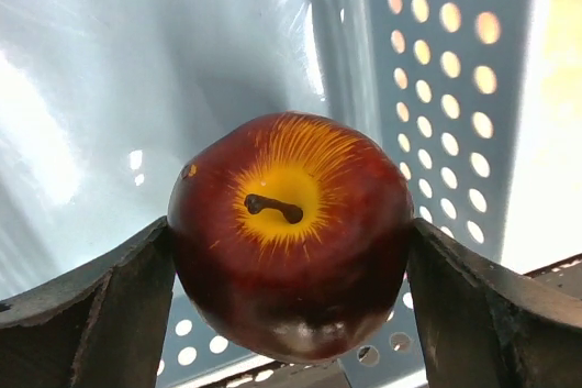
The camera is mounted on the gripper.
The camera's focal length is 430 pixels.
Width-wise, the dark maroon apple at pixel (291,211) comes in at 3 in.
In camera coordinates, the dark maroon apple at pixel (291,211) has a depth of 4 in.
